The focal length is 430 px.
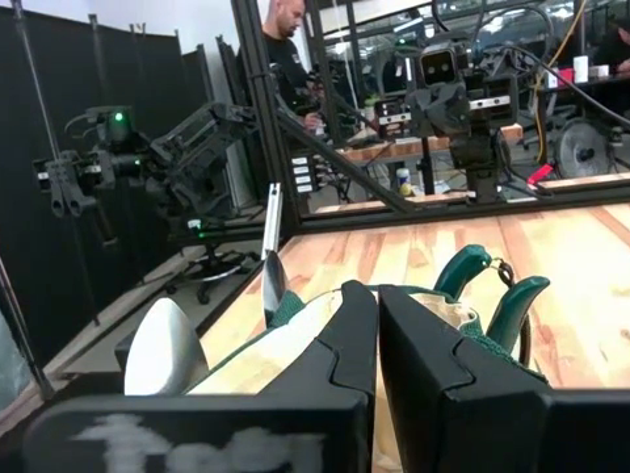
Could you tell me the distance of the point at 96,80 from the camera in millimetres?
2728

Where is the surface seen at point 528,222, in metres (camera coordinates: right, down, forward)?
(0.338, -0.022, 0.654)

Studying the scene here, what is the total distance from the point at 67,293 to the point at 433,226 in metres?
2.44

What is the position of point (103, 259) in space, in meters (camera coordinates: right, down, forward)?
(-1.359, 0.148, 2.835)

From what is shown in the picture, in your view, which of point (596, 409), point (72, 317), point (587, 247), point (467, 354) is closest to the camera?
point (596, 409)

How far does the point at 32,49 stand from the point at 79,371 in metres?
1.70

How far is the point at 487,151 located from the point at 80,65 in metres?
2.72

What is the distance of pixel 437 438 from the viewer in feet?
0.20

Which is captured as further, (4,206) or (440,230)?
(4,206)

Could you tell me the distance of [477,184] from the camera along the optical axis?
0.71m

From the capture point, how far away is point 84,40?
8.756ft

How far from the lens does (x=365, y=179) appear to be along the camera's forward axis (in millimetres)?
752

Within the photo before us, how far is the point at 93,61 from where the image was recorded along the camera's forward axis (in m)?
2.72

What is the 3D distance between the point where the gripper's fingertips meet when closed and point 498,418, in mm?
65

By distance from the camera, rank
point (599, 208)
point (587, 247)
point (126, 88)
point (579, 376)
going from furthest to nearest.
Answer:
point (126, 88) → point (599, 208) → point (587, 247) → point (579, 376)

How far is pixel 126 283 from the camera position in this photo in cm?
307.0

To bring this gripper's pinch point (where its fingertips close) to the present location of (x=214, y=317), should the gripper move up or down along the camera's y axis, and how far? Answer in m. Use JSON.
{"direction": "down", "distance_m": 0.087}

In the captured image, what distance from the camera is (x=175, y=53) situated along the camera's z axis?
3.52m

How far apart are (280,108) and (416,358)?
73.2cm

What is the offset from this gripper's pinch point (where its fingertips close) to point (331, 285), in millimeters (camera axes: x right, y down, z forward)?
(6, 49, 478)

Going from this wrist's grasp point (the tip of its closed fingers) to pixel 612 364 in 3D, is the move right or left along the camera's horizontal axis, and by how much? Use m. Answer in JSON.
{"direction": "right", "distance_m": 0.225}

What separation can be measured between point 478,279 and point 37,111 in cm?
260.4

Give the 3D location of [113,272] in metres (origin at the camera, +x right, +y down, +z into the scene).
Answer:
(-1.337, 0.241, 2.932)

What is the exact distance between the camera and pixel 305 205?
2.848 ft

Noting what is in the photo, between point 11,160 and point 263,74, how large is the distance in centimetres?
205.0

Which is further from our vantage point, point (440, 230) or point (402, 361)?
point (440, 230)

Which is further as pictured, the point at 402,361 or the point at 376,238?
the point at 376,238
